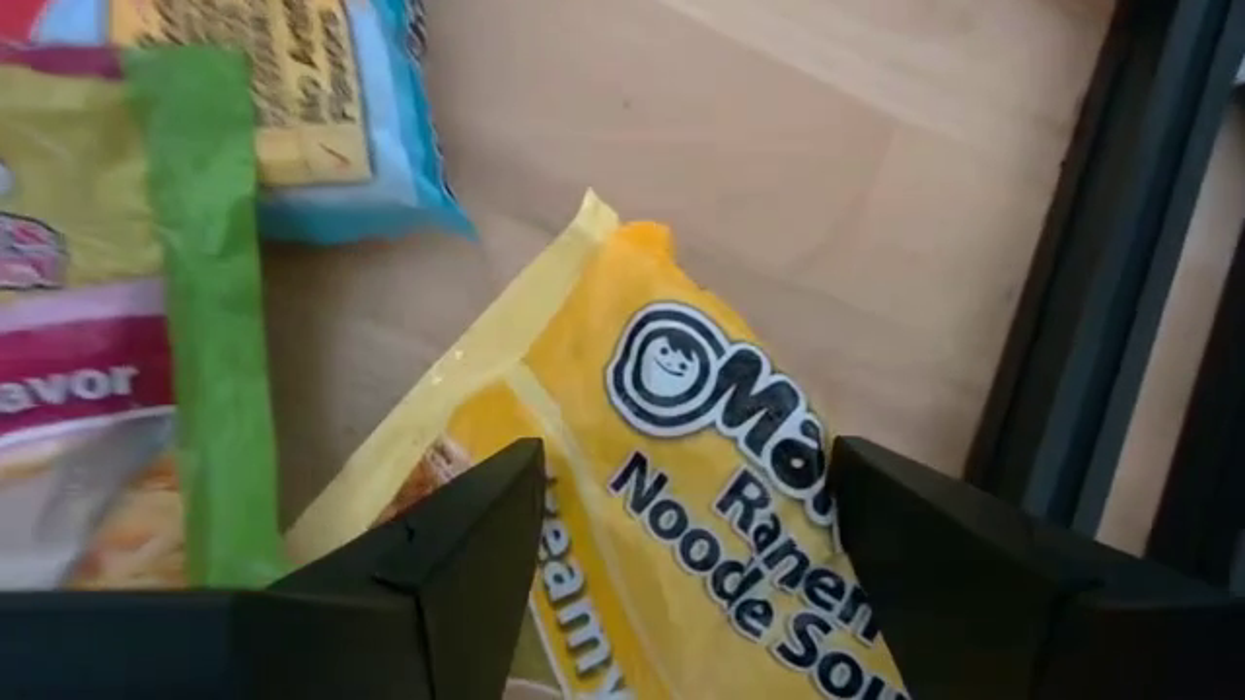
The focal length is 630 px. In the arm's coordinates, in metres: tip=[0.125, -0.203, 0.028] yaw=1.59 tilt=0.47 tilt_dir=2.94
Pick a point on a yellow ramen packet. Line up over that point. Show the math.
Yellow ramen packet: at (662, 489)
Spot straight below the gripper: (686, 458)
Offset right in the image ≈ -0.005 m
Offset up in the image ≈ -0.005 m
Image right, in the arm's axes = (cos(yaw), sin(yaw)) = (cos(1.59), sin(1.59)) = (-0.019, 1.000)
Image up, in the arm's axes = (-sin(yaw), cos(yaw)) = (-1.000, -0.019)
Move = offset right × image right + offset up × image up = -0.005 × (-0.019, 1.000) + (-0.005) × (-1.000, -0.019) = (0.005, -0.005) m
New position = tip + move = (0.125, -0.203) + (0.005, -0.005) = (0.130, -0.208) m
Length of the move = √(0.005² + (-0.005)²) = 0.007 m
Already lined up (within 0.02 m)? 0.007 < 0.02, so yes
